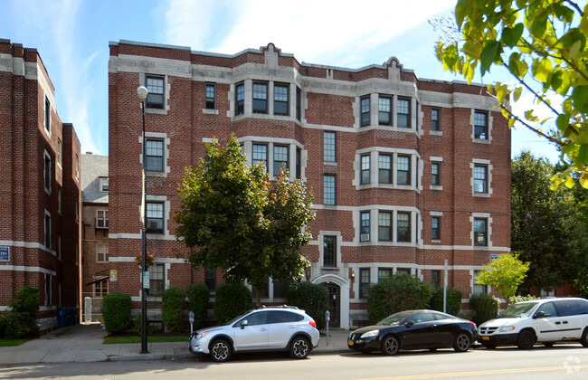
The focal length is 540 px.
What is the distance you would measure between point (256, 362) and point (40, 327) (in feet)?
37.9

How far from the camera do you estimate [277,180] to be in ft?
70.7

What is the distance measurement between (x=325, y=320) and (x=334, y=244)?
407 cm

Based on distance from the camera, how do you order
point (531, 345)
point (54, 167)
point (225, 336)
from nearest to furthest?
point (225, 336) < point (531, 345) < point (54, 167)

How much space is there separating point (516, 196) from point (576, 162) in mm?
35536

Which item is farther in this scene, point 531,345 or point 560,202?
point 560,202

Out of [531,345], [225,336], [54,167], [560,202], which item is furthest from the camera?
[560,202]

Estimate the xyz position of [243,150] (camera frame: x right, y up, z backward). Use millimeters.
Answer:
(-2303, 1805, -24734)

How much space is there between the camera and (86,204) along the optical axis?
38969 mm

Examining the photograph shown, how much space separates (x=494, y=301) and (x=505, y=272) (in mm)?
3752

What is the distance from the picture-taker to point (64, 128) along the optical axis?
31328 millimetres

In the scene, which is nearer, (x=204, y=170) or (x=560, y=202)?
(x=204, y=170)

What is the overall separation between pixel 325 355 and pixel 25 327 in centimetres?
1168

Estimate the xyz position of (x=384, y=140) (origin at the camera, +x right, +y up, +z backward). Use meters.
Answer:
(4.49, 2.43, -26.61)

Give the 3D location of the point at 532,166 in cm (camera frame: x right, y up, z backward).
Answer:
(1628, 158, -3681)

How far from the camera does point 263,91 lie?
2514 centimetres

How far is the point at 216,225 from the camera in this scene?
60.1ft

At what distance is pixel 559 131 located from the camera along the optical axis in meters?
4.27

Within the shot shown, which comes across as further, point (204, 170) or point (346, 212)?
point (346, 212)

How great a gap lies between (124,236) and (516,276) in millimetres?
17443

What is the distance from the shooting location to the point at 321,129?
26750 mm

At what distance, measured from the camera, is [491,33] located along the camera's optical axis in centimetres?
396

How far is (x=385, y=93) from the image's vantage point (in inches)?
1053
